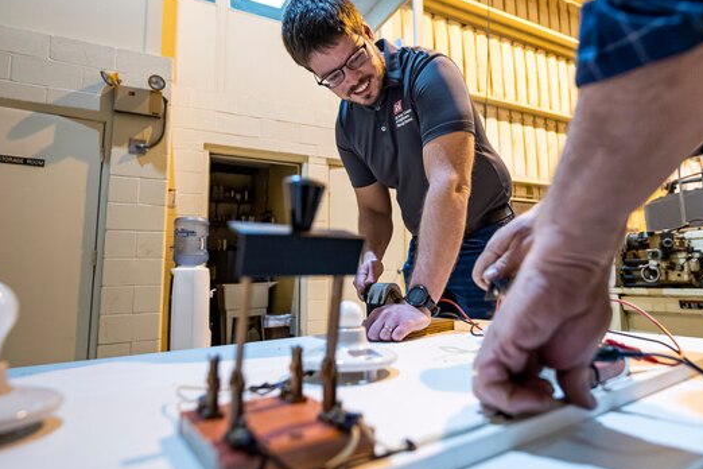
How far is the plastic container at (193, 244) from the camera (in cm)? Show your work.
Edge pixels: (190, 216), (190, 266)
True size ~ 18.0 cm
Size in pixels = 266 - 216 = 50 px
Focal length ~ 450 px
Depth = focal length * true size / size in pixels = 450 * 18.0 / 50 = 162.0 cm
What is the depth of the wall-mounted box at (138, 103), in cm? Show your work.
Edge pixels: (112, 98), (163, 105)
True size ~ 27.5 cm
Size in pixels = sqrt((163 - 112)**2 + (105 - 98)**2) = 51 px
Depth = focal length * true size / size in pixels = 450 * 27.5 / 51 = 242.6 cm
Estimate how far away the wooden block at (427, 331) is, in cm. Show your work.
Edge pixels: (404, 338), (455, 326)
True size ~ 11.8 cm
Size in pixels = sqrt((455 - 404)**2 + (338 - 326)**2) = 52 px
Depth = focal length * true size / size in pixels = 450 * 11.8 / 52 = 102.1 cm
